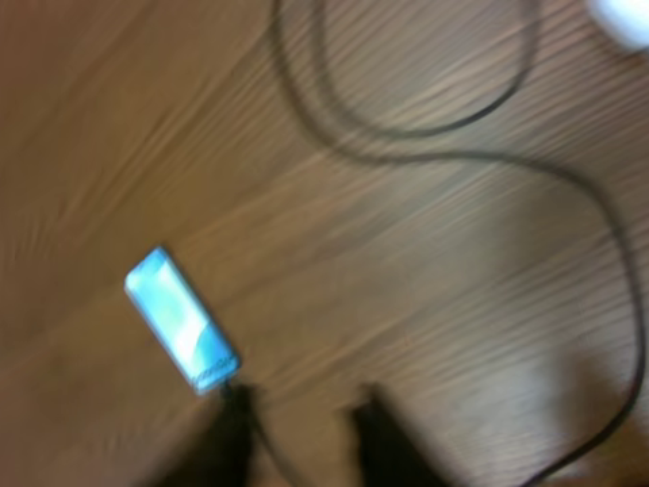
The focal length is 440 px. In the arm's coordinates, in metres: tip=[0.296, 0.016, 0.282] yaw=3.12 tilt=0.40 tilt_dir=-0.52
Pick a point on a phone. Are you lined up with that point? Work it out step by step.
Phone: pixel (180, 322)
Going straight down, the gripper lands at: (440, 205)
Error right in the picture ≈ -0.270 m
Error up in the picture ≈ -0.149 m
Picture right, in the arm's axes = (cos(yaw), sin(yaw)) = (cos(3.12), sin(3.12)) = (-1.000, 0.022)
Picture up, in the arm's axes = (-sin(yaw), cos(yaw)) = (-0.022, -1.000)
Move = error right × picture right + error up × picture up = -0.270 × (-1.000, 0.022) + (-0.149) × (-0.022, -1.000) = (0.273, 0.143) m
Goal = tip + move = (0.296, 0.016) + (0.273, 0.143) = (0.569, 0.159) m
Length of the move = √(0.273² + 0.143²) = 0.308 m
Lined up (within 0.02 m)? 0.308 ≥ 0.02, so no
